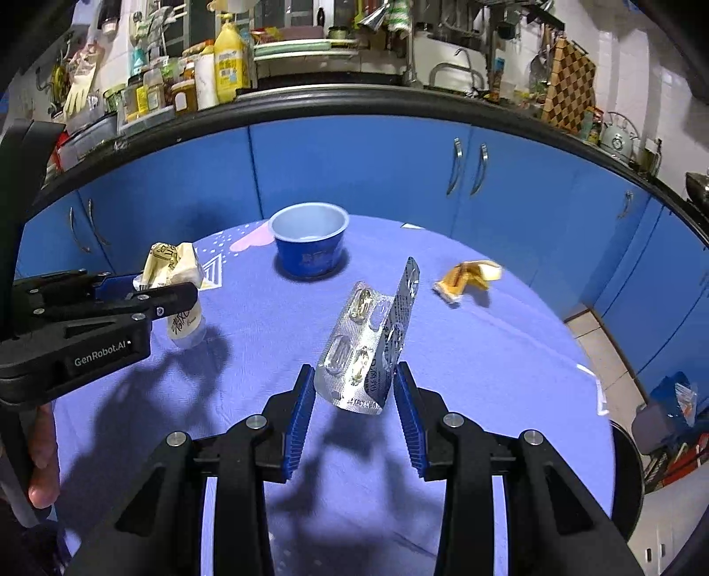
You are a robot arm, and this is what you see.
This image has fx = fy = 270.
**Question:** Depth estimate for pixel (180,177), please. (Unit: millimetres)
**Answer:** Approximately 345 mm.

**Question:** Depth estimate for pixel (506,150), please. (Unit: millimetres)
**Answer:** Approximately 418 mm.

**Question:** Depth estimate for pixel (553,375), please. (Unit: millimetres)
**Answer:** Approximately 202 mm.

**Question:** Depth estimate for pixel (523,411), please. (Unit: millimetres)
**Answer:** Approximately 180 mm.

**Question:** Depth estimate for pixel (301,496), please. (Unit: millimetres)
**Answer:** Approximately 141 mm.

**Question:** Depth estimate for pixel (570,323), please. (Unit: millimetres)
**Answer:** Approximately 1023 mm.

